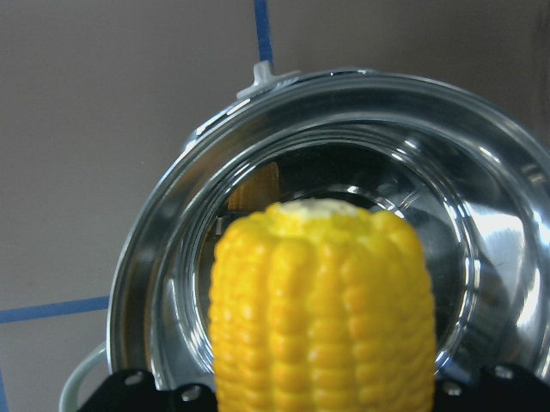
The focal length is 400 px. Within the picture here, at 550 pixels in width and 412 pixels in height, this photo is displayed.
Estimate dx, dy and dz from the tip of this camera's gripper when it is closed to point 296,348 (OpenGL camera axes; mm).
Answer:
(-8, 25, 69)

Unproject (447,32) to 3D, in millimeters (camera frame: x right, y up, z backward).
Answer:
(133, 137, -313)

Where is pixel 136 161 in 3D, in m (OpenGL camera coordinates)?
(-0.110, 0.034, -0.307)

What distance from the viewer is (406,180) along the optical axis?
0.863 ft

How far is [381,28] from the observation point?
0.310 metres

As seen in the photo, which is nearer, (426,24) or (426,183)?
(426,183)

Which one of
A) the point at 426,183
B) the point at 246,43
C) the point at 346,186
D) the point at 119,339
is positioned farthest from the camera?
the point at 246,43

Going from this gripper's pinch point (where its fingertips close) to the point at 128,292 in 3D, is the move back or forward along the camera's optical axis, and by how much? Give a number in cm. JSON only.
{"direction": "forward", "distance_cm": 2.2}

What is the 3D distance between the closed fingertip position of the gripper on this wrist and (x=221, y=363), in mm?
68

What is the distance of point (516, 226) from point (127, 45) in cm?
29.1

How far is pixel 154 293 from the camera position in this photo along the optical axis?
7.61 inches

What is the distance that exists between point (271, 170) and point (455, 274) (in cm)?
14.5

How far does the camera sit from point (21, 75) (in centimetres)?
29.6

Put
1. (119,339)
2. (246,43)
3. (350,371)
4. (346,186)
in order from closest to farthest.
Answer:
(350,371) → (119,339) → (346,186) → (246,43)

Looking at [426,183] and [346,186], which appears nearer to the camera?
[426,183]

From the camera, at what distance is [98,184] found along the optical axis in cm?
30.7

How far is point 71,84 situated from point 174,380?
0.229 metres

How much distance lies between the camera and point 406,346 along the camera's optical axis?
3.86 inches

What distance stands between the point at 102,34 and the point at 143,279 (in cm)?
20.8

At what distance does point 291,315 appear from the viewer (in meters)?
0.091

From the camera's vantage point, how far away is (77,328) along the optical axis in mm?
316

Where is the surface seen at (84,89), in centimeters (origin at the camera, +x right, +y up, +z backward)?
(-14.7, 8.8, -30.0)

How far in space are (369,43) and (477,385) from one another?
0.884ft

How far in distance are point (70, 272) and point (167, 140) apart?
129mm

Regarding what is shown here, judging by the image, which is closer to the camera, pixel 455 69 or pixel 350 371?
pixel 350 371

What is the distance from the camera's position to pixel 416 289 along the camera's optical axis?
0.331 feet

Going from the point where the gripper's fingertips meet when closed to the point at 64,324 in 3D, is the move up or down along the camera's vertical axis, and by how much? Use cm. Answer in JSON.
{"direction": "down", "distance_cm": 3.6}
